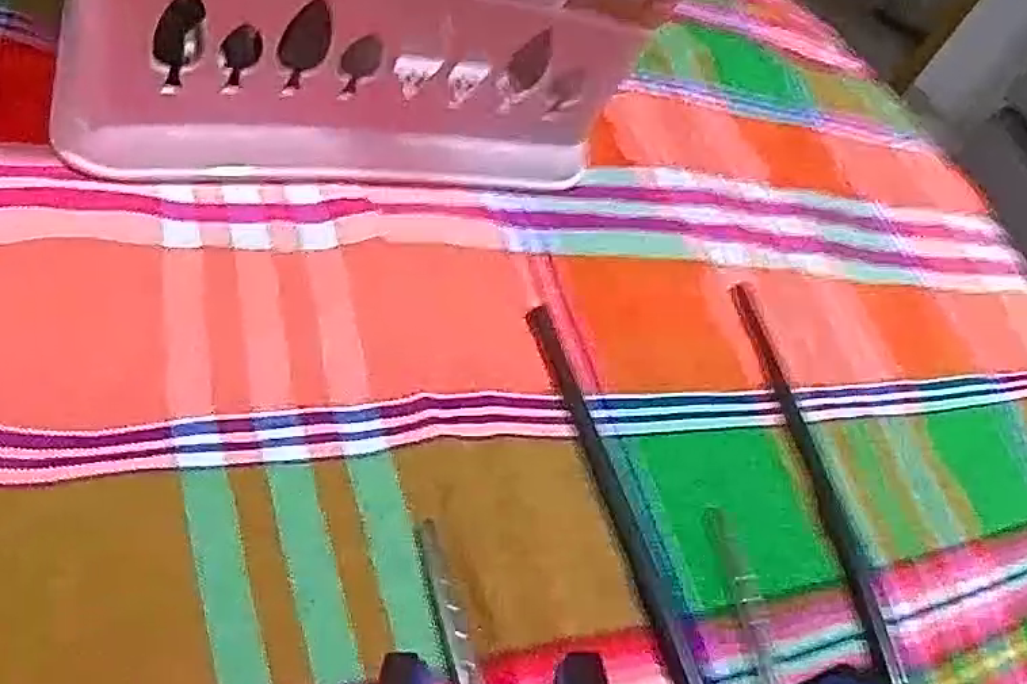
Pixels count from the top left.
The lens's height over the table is 5.1 inches.
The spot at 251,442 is 0.0 inches above the table.
